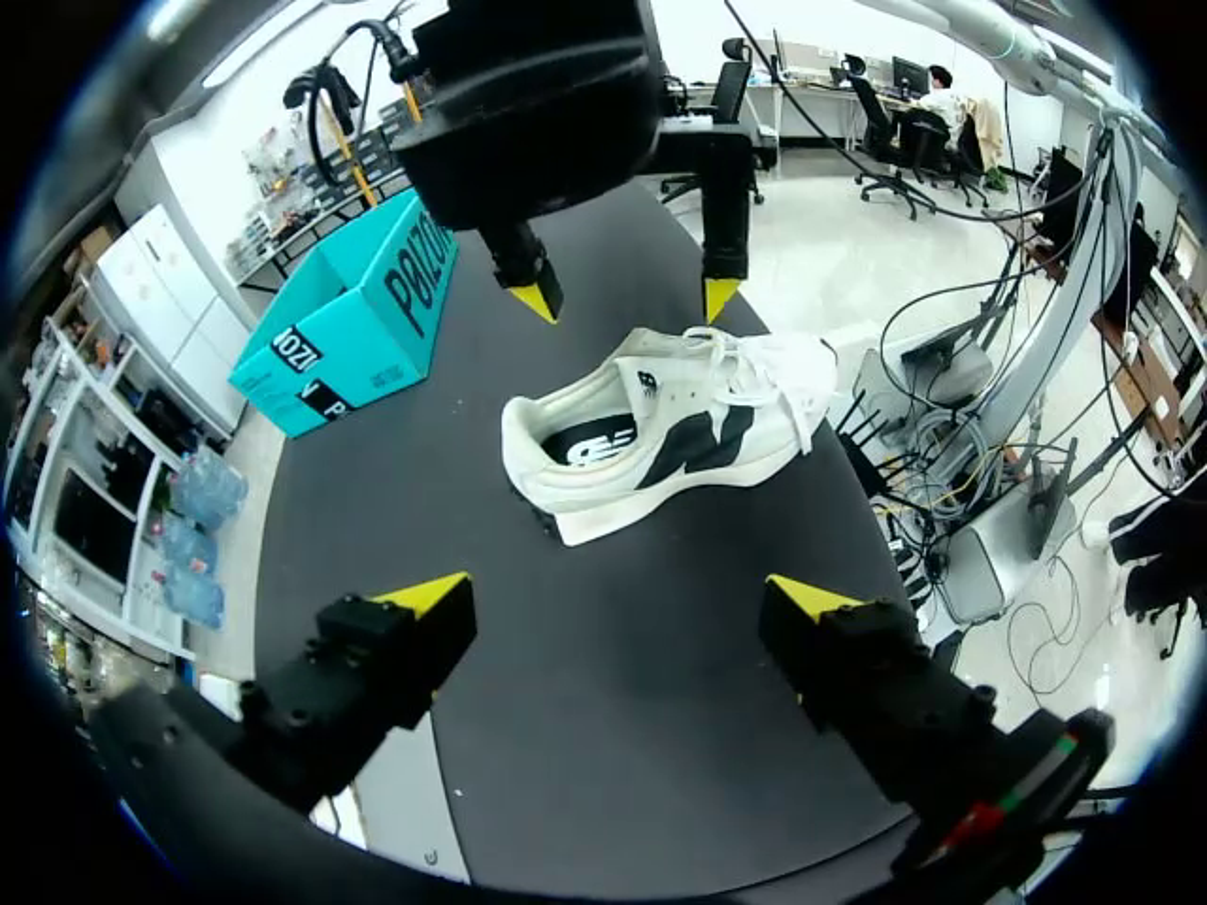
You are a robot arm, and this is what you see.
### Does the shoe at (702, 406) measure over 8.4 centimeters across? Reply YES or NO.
YES

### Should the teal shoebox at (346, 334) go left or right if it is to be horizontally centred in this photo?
right

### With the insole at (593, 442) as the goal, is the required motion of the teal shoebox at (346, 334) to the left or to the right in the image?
right

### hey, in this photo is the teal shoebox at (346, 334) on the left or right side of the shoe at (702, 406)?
left

